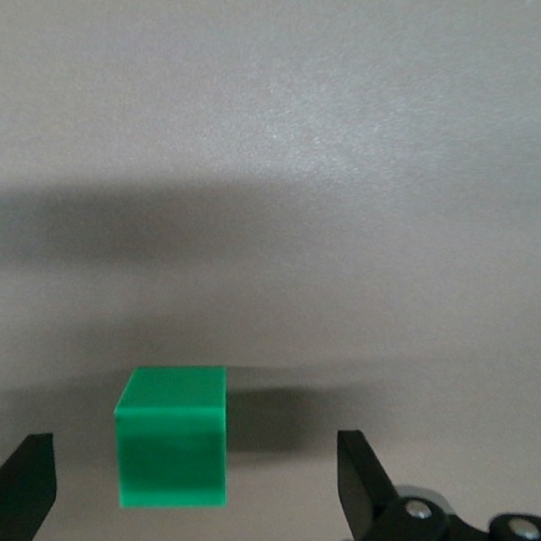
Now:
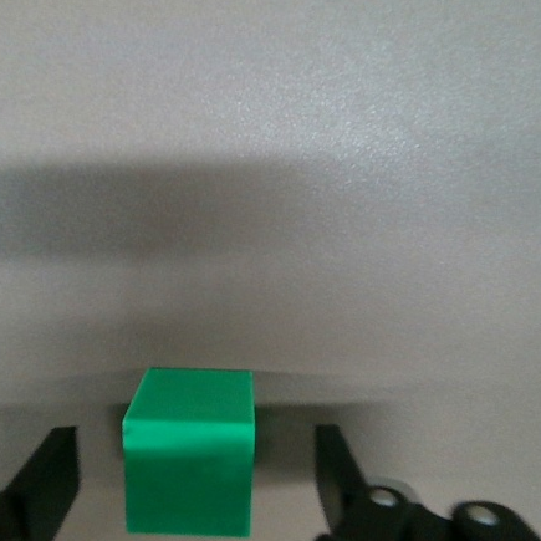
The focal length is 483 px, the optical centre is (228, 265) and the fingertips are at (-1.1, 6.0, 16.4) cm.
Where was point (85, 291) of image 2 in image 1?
[79, 302]
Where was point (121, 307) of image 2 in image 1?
[114, 314]
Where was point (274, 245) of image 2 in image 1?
[259, 252]
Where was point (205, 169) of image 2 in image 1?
[197, 188]
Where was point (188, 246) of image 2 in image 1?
[178, 258]
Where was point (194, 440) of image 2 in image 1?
[179, 423]
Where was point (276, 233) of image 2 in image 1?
[265, 241]
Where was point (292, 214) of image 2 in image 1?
[281, 223]
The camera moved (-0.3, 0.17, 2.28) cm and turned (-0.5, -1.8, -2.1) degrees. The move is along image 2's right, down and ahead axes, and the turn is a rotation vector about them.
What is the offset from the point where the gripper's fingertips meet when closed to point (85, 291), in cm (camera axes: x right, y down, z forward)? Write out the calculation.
In image 1: (79, 302)
Lens distortion: small
With the camera's turn undone = (79, 302) rotated by (0.5, 1.8, 2.1) degrees = (94, 292)
Parallax in x = 94 - 85 = 9 px, too small to triangulate
Estimated depth ≈ 15.4 cm
Right of the camera = (x - centre x) × depth / focal length = (85 - 228) × 15.4 / 483 = -4.6 cm
Down from the camera = (y - centre y) × depth / focal length = (291 - 265) × 15.4 / 483 = 0.8 cm
From the fingertips = (right, down, depth) - fingertips = (-4.6, 0.8, 15.4) - (-1.1, 6.0, 16.4) = (-3.5, -5.2, -1.0) cm
Between the fingers? no
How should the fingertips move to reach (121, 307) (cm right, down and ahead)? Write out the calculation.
In image 1: (114, 314)
Lens distortion: small
With the camera's turn undone = (114, 314) rotated by (0.5, 1.8, 2.1) degrees = (128, 306)
Parallax in x = 128 - 121 = 7 px, too small to triangulate
Estimated depth ≈ 15.4 cm
Right of the camera = (x - centre x) × depth / focal length = (121 - 228) × 15.4 / 483 = -3.4 cm
Down from the camera = (y - centre y) × depth / focal length = (307 - 265) × 15.4 / 483 = 1.3 cm
From the fingertips = (right, down, depth) - fingertips = (-3.4, 1.3, 15.4) - (-1.1, 6.0, 16.4) = (-2.3, -4.7, -1.0) cm
Between the fingers? no
